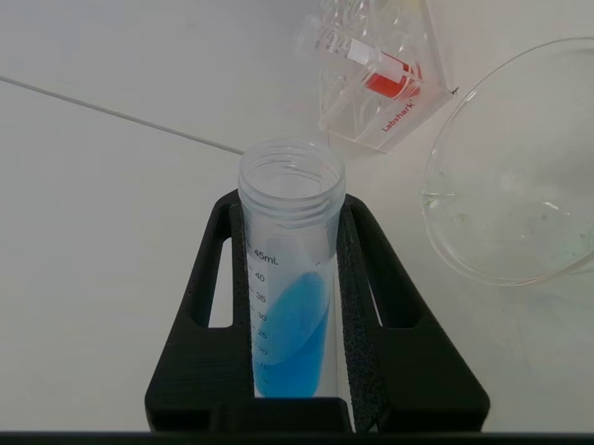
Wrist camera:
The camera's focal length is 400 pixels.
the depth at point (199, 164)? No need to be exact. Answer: 376 mm.
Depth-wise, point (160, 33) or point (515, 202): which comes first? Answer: Point (515, 202).
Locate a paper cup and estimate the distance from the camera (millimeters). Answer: No paper cup in this image.
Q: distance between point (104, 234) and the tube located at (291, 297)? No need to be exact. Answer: 236 mm.
